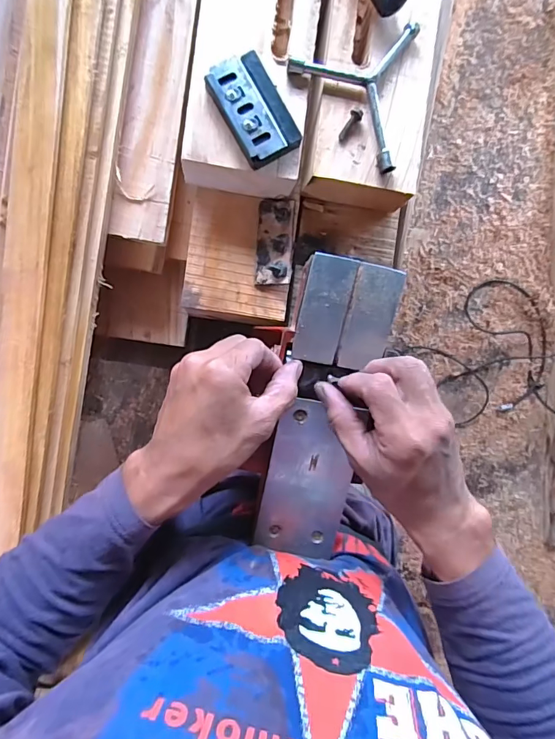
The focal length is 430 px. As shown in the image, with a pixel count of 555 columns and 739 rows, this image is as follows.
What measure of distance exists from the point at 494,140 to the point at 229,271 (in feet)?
4.438

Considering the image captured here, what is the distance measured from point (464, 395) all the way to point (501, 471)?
11.25 inches

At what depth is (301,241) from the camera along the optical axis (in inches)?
16.47

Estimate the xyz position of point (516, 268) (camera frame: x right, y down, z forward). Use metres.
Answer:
(0.763, -0.323, 1.380)

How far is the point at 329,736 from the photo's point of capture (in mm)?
226

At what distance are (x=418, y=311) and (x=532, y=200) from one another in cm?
50.7

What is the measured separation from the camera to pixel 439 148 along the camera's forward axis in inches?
52.74

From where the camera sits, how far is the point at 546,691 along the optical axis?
305mm

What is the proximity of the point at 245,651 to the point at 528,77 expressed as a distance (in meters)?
1.732

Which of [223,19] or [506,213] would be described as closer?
[223,19]

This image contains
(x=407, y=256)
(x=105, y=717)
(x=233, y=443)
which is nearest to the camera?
(x=105, y=717)

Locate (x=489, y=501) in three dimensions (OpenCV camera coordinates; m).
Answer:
(0.699, 0.436, 1.429)

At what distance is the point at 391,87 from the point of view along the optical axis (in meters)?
0.374

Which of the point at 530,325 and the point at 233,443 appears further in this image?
the point at 530,325

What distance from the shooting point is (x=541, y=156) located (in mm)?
1370

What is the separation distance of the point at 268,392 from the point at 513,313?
1.321 metres

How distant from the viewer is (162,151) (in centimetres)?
40.3

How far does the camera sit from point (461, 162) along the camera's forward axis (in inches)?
53.27

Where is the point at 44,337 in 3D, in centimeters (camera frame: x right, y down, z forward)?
(-20.4, -2.8, 37.8)

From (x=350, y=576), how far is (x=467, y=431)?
1.183 metres

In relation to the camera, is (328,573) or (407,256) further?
(407,256)

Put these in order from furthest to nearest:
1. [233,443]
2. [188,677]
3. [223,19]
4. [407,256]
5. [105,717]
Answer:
[407,256] > [223,19] > [233,443] > [188,677] > [105,717]

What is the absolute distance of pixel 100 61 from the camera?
36.8 cm
